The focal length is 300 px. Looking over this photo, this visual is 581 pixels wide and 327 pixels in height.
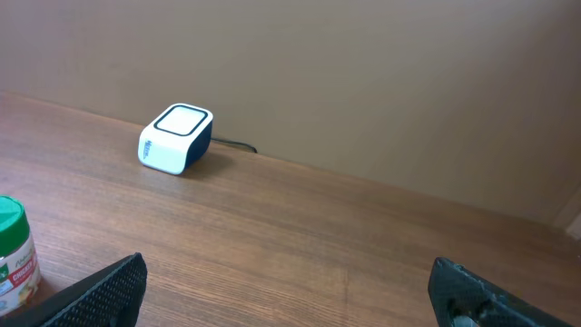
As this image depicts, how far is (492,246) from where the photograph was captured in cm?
50.2

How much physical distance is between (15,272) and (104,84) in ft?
1.681

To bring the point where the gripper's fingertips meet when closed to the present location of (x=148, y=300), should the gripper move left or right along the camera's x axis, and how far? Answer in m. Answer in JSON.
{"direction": "left", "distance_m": 0.135}

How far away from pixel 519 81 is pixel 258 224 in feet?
1.716

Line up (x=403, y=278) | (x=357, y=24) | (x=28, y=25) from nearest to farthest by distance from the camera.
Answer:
(x=403, y=278)
(x=357, y=24)
(x=28, y=25)

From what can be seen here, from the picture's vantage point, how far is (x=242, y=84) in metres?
0.598

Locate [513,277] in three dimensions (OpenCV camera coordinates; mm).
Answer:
(337, 172, 435)

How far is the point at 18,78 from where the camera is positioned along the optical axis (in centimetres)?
66.4

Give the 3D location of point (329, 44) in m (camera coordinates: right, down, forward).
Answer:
(0.078, -0.217, 0.542)

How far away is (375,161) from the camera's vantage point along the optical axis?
623 millimetres

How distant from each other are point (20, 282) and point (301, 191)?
0.390 m

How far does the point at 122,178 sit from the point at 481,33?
643mm

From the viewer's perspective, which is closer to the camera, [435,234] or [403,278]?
[403,278]

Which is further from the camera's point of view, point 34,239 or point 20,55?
point 20,55

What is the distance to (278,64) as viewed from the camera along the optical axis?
1.874ft

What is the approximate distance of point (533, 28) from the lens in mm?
486

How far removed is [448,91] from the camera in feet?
1.791

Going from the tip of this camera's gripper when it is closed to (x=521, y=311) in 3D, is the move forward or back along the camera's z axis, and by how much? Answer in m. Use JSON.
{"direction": "back", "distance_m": 0.033}

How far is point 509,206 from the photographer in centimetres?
62.1

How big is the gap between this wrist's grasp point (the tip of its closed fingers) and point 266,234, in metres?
0.324

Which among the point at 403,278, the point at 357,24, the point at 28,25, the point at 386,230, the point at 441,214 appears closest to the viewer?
the point at 403,278

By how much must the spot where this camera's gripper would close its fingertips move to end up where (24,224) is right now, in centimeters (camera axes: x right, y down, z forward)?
(-21.7, 1.7, 14.6)

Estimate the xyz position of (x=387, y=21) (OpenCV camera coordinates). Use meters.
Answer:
(0.174, -0.247, 0.513)

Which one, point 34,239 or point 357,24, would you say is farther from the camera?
point 357,24

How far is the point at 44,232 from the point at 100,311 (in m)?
0.351

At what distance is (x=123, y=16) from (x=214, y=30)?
0.188m

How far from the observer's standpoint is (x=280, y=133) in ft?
2.064
